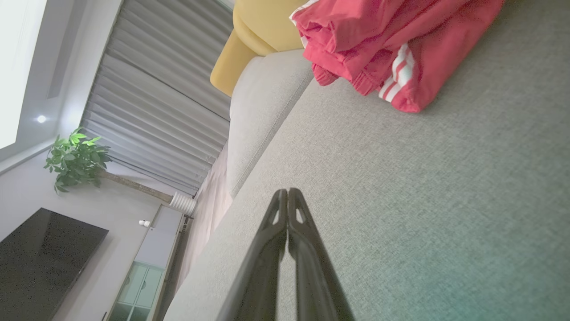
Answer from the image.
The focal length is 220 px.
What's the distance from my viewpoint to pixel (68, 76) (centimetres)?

291.0 cm

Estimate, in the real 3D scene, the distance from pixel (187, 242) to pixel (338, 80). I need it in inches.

122.7 in

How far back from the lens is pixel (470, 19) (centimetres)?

13.6 cm

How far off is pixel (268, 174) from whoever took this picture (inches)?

13.9 in

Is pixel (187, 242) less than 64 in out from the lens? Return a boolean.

false

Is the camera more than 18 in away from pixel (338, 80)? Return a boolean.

false

